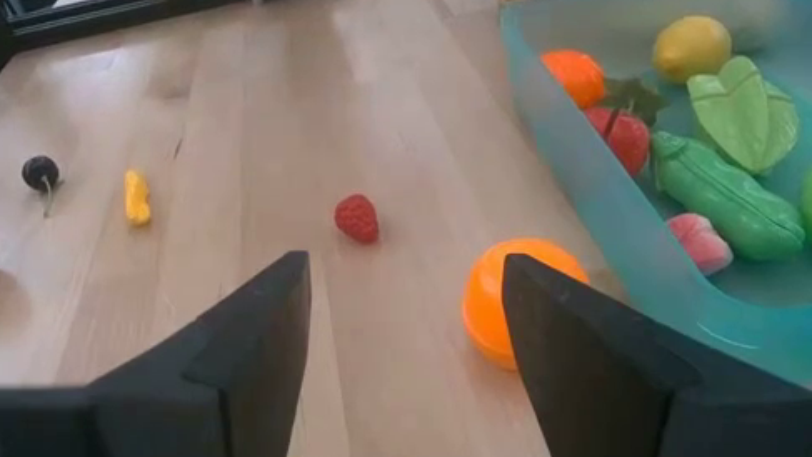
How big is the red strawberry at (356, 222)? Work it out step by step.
Physical size ~ 2.7 cm
Endpoints: (356, 194), (356, 241)
Apparent size = 241 - 194 = 47 px
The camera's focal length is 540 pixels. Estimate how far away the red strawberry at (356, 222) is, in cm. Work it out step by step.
Depth = focal length * physical size / apparent size = 540 * 2.7 / 47 = 31.0 cm
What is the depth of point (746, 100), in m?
0.284
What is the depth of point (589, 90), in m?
0.331
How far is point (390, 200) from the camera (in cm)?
33.2
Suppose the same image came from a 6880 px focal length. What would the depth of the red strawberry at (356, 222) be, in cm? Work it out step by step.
Depth = focal length * physical size / apparent size = 6880 * 2.7 / 47 = 395.2 cm
